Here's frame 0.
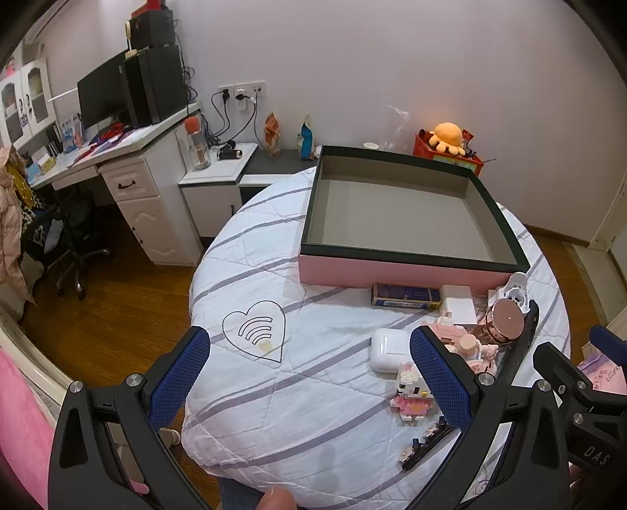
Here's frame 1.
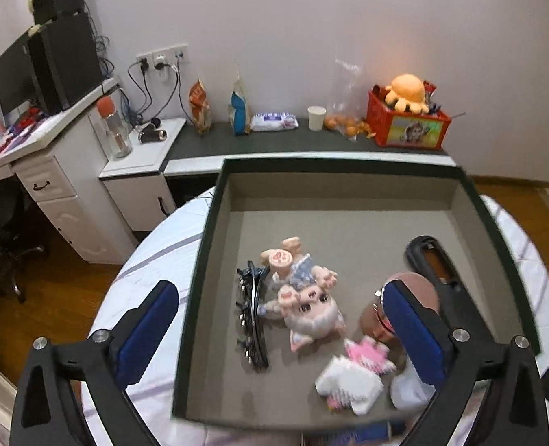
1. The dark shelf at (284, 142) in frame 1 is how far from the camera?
92.6 cm
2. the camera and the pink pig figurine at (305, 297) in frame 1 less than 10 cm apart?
No
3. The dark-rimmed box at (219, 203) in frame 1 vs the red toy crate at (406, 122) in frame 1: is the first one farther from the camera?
No
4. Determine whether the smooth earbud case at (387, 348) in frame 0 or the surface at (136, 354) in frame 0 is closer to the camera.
The smooth earbud case at (387, 348) in frame 0
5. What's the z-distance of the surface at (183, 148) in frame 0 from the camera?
93.5 cm
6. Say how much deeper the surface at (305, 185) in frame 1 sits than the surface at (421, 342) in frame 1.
19.3 cm
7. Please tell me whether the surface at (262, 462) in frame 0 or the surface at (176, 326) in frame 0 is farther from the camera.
The surface at (176, 326) in frame 0
